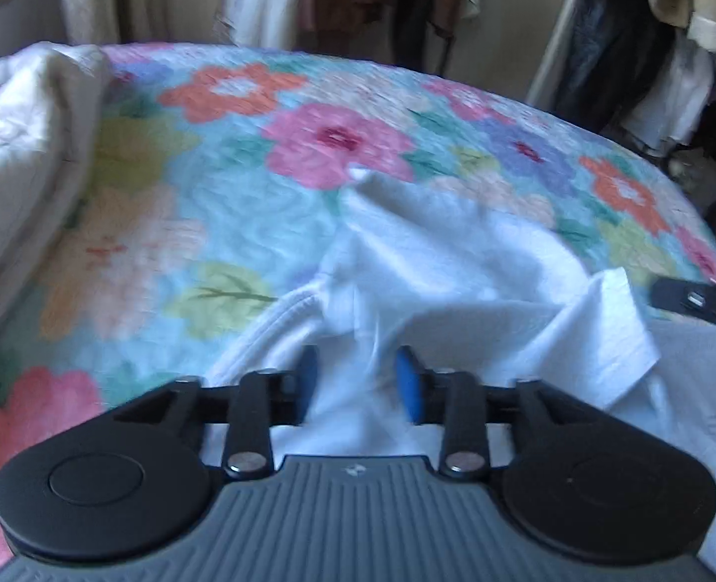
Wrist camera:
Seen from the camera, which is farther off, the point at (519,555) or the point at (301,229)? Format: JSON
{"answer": "point at (301,229)"}
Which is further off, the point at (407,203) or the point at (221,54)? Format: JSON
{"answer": "point at (221,54)"}
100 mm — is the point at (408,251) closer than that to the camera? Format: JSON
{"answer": false}
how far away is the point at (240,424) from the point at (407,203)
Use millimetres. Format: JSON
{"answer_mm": 235}
